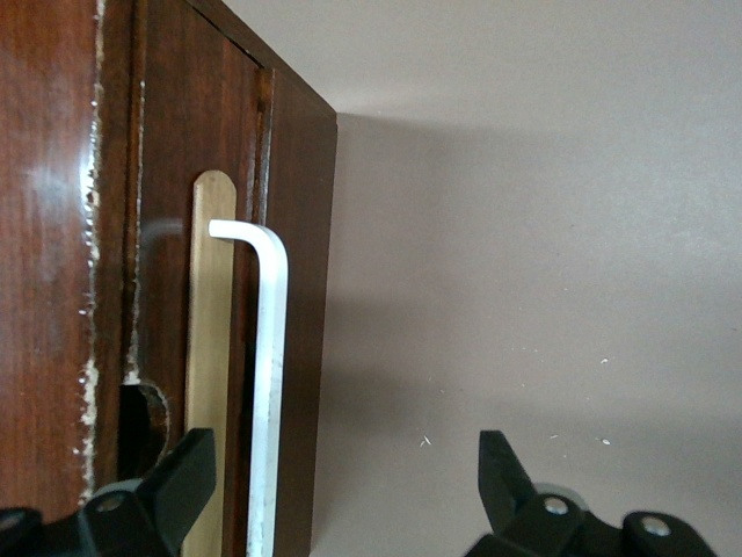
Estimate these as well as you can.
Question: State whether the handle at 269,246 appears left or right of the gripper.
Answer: Left

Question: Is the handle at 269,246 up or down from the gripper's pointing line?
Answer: Up

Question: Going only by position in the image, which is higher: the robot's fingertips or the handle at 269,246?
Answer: The handle at 269,246

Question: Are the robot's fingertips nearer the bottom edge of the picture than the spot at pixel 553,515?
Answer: Nope

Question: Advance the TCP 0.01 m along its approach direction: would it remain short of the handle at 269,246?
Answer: Yep

